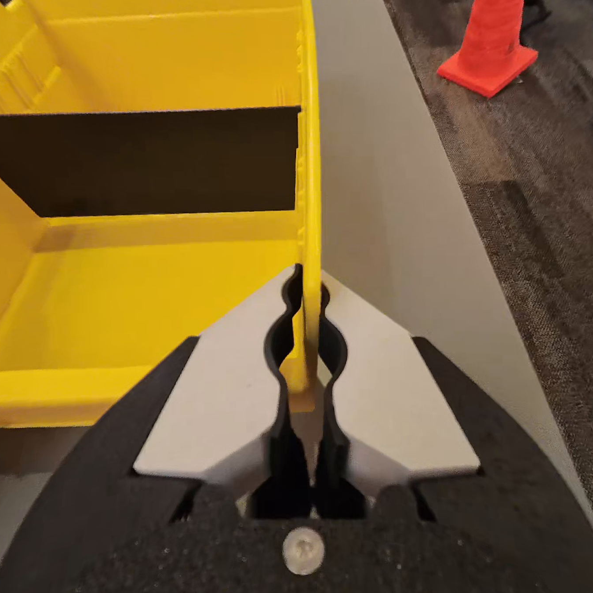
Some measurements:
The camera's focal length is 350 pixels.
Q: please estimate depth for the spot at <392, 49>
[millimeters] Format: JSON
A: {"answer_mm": 389}
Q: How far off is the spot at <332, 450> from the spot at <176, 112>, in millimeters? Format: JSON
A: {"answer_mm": 192}
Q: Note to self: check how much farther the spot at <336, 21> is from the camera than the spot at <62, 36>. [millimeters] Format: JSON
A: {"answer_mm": 154}
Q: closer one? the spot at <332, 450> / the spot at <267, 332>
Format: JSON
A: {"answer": "spot at <332, 450>"}
